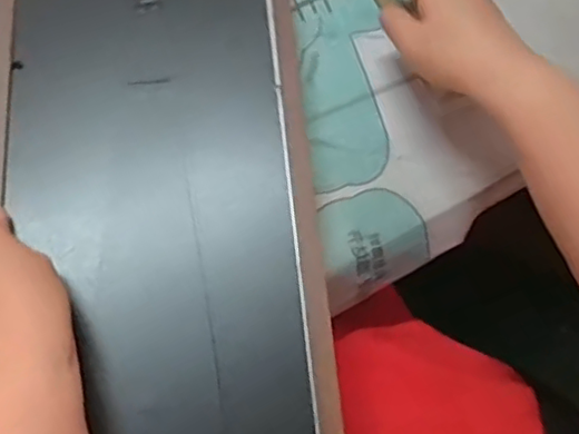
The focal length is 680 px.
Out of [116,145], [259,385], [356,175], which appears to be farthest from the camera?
[356,175]

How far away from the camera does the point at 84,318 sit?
0.39 metres

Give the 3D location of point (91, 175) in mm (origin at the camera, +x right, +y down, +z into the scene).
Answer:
(-122, -26, 414)

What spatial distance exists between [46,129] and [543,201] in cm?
30.7

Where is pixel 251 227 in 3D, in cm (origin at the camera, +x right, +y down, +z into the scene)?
(-2.3, 0.6, 40.7)

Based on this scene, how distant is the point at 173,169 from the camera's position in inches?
16.48

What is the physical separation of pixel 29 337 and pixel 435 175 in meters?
0.28

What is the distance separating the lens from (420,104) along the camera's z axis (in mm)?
491

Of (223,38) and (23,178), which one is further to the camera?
(223,38)

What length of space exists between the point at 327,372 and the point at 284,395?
0.089 feet

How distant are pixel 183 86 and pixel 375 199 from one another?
5.85 inches

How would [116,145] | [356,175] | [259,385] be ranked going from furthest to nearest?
[356,175]
[116,145]
[259,385]

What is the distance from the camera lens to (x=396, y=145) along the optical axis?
47.9 cm

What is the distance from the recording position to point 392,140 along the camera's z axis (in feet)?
1.58

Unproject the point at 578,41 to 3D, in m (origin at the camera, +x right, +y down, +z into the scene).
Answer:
(0.227, -0.138, 0.544)

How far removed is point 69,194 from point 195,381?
136 millimetres

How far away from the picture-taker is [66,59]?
0.44m

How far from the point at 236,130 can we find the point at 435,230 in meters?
0.15

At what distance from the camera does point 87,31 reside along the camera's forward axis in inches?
17.64

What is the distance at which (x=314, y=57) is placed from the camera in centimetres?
50.3

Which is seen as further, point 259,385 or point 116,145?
point 116,145

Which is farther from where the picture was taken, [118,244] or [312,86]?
[312,86]

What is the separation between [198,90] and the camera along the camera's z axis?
17.31 inches
